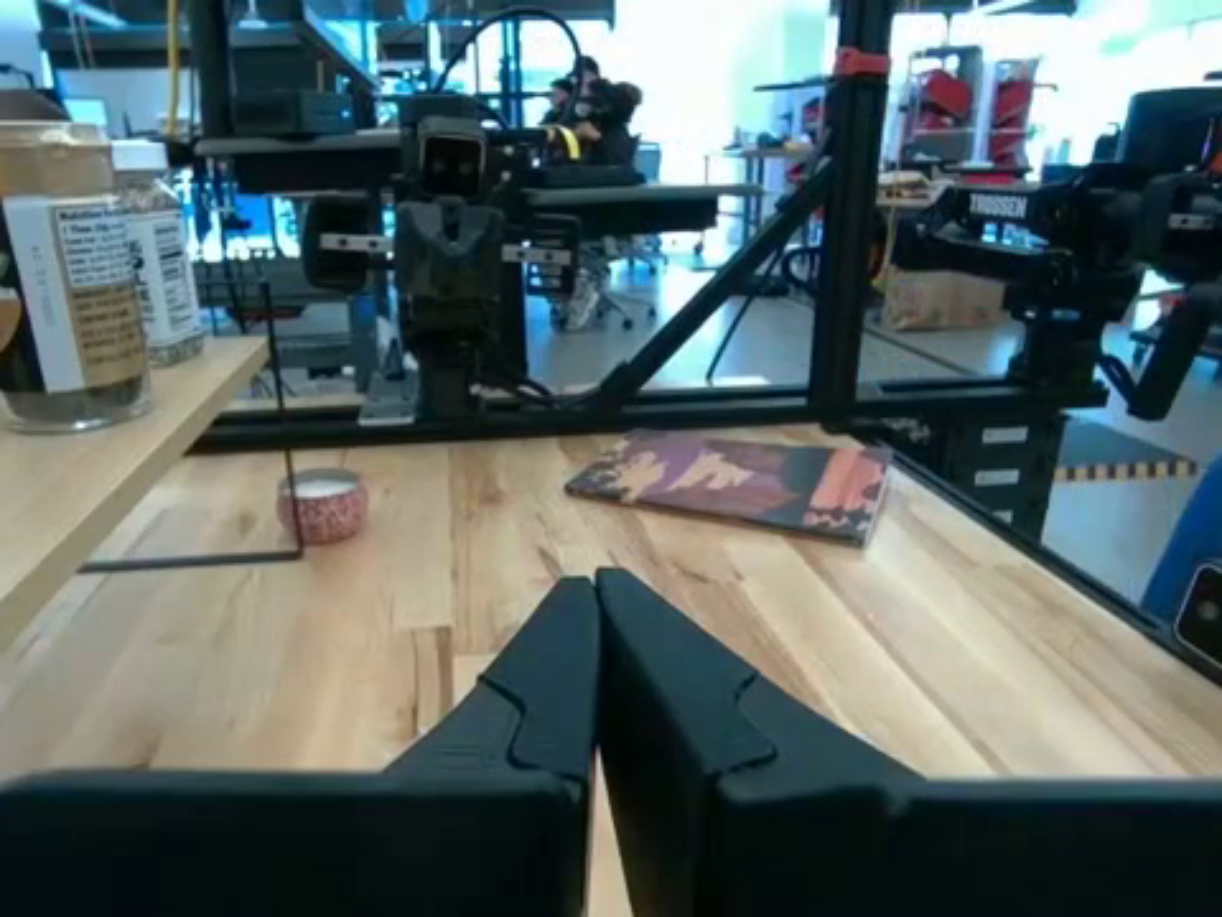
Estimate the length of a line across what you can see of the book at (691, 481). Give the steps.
Real size ≈ 23.2 cm
Edges: (582, 473), (882, 497)
Apparent size = √((882 - 582)² + (497 - 473)²) = 301 px
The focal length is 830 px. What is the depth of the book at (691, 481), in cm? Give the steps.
Depth = focal length · real size / apparent size = 830 · 23.2 / 301 = 64.0 cm
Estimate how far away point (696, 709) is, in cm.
6.8
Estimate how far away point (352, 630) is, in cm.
46.5
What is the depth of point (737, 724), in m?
0.065
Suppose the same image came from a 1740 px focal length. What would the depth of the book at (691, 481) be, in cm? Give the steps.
Depth = focal length · real size / apparent size = 1740 · 23.2 / 301 = 134.1 cm
